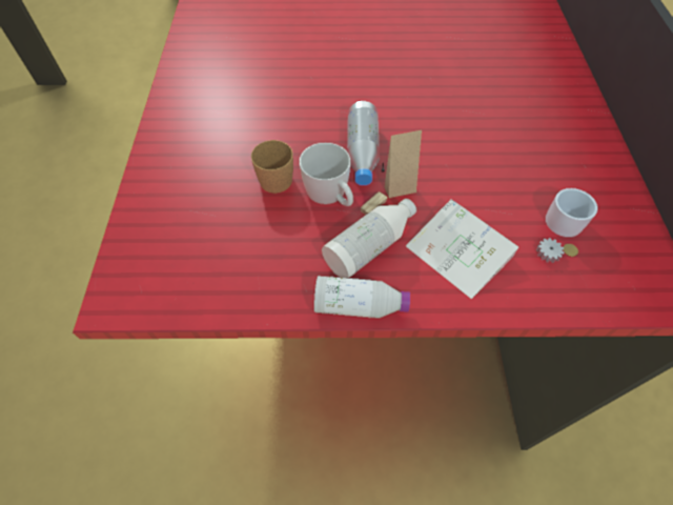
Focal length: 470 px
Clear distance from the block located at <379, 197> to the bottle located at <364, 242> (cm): 2.0
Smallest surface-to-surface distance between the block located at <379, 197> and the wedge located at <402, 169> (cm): 0.8
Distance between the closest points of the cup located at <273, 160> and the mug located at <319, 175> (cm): 1.6
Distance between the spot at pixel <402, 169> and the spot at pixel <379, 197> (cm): 6.4
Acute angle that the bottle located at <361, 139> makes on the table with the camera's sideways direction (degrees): 89
